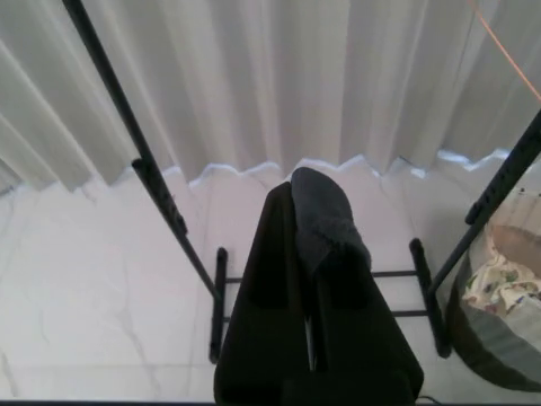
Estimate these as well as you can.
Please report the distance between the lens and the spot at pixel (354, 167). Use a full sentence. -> The distance from the camera to the spot at pixel (354, 167) comes out to 1.58 m.
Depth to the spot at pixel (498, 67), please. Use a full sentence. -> The camera is separated from the spot at pixel (498, 67) by 1.17 m.
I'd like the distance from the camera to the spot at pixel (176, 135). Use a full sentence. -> Looking through the camera, the spot at pixel (176, 135) is about 1.42 m away.
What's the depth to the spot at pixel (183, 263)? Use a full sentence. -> The spot at pixel (183, 263) has a depth from the camera of 1.38 m.
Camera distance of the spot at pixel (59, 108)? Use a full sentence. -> The distance from the camera to the spot at pixel (59, 108) is 1.27 m.
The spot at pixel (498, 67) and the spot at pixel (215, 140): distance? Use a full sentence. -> The segment joining the spot at pixel (498, 67) and the spot at pixel (215, 140) has a length of 1.02 m.
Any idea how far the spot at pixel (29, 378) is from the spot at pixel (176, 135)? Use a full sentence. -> The segment joining the spot at pixel (29, 378) and the spot at pixel (176, 135) has a length of 0.97 m.
